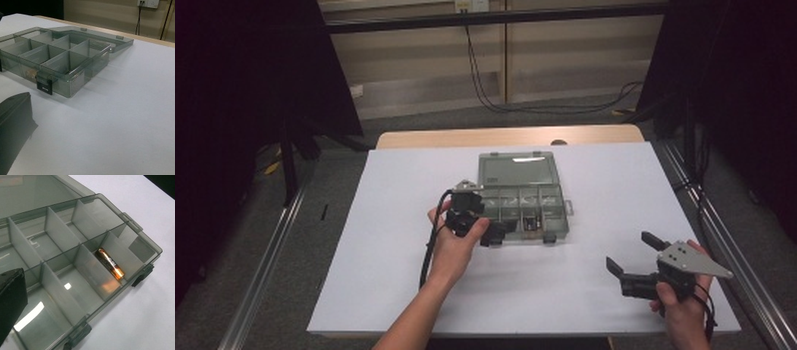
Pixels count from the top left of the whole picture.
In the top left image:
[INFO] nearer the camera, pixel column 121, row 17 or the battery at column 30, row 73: battery at column 30, row 73
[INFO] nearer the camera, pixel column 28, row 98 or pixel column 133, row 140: pixel column 28, row 98
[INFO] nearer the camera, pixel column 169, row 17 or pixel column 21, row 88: pixel column 21, row 88
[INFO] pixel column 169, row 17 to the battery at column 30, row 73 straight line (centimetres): 145.6
